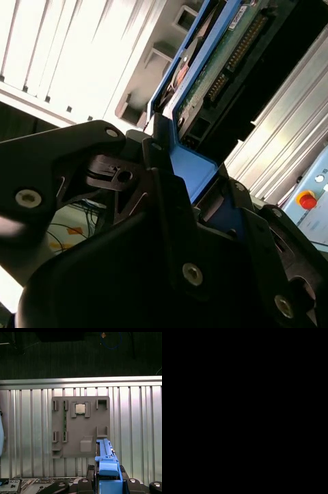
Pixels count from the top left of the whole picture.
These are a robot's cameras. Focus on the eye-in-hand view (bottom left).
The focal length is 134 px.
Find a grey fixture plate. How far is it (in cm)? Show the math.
Pixel: (81, 430)
Endpoints: (80, 396), (80, 457)
Apparent span = 457 - 396 = 61 px
Actual span ≈ 21.3 cm
Depth = focal length · actual span / apparent span = 134 · 21.3 / 61 = 46.8 cm
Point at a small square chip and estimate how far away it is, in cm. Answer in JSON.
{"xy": [80, 409], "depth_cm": 45.9}
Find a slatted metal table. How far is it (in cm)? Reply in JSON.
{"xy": [158, 427], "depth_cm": 48.1}
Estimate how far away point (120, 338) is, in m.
1.317
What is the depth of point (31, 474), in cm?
47.4
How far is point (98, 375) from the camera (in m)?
1.304
